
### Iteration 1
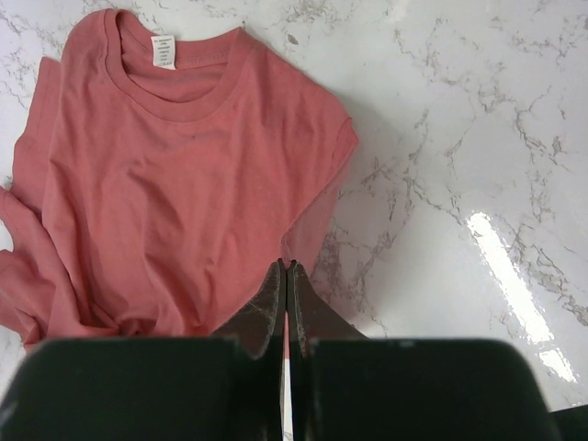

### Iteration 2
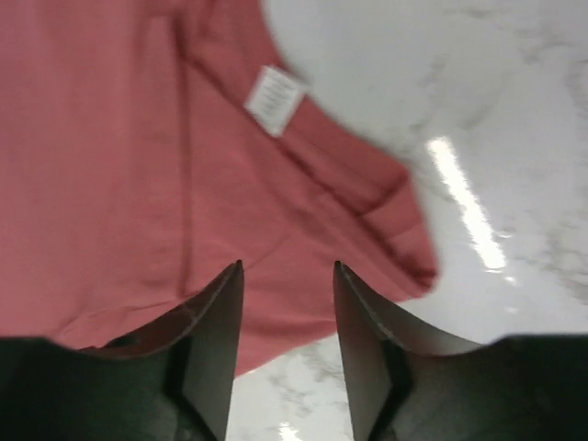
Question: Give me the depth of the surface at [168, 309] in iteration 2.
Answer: Looking through the camera, the surface at [168, 309] in iteration 2 is about 270 millimeters away.

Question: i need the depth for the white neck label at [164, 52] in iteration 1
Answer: Along the camera's viewing axis, the white neck label at [164, 52] in iteration 1 is 378 millimeters out.

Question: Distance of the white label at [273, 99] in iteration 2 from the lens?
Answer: The distance between the lens and the white label at [273, 99] in iteration 2 is 213 millimeters.

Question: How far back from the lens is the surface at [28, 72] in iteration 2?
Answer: The surface at [28, 72] in iteration 2 has a depth from the camera of 258 millimeters.

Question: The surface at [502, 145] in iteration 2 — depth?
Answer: Judging by eye, the surface at [502, 145] in iteration 2 is 191 millimeters from the camera.

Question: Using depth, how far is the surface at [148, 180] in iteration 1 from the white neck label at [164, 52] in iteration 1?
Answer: Measured in 3D, the distance from the surface at [148, 180] in iteration 1 to the white neck label at [164, 52] in iteration 1 is 137 millimeters.

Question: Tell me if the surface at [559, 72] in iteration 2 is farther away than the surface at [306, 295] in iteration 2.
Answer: No

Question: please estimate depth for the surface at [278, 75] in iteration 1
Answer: The surface at [278, 75] in iteration 1 sits 328 millimeters from the camera.

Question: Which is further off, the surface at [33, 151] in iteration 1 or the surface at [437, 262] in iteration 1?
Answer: Given the surface at [33, 151] in iteration 1 and the surface at [437, 262] in iteration 1, the farther one from the lens is the surface at [33, 151] in iteration 1.

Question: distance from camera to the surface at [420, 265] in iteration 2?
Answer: The distance from the camera to the surface at [420, 265] in iteration 2 comes out to 217 millimeters.

